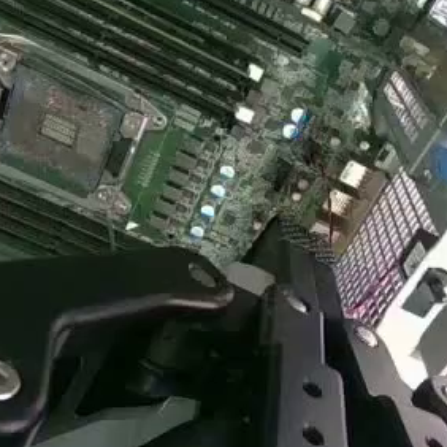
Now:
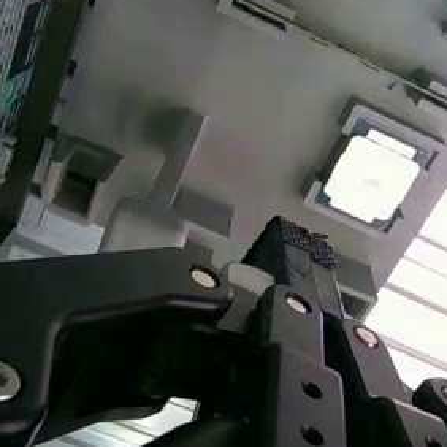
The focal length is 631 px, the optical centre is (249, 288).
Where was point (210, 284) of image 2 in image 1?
on the gripper
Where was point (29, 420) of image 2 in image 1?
on the gripper
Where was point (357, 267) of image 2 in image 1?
out of view
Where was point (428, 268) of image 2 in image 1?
out of view
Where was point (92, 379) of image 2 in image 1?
on the gripper
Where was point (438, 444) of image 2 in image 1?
on the gripper
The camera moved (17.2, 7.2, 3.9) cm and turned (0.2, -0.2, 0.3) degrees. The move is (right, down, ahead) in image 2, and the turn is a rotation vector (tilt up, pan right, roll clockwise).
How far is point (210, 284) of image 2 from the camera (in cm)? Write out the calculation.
In image 1: it moves with the camera, so can't triangulate
Depth by eye ≈ 11.6 cm
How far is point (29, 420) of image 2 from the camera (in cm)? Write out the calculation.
In image 1: it moves with the camera, so can't triangulate
Depth by eye ≈ 7.1 cm
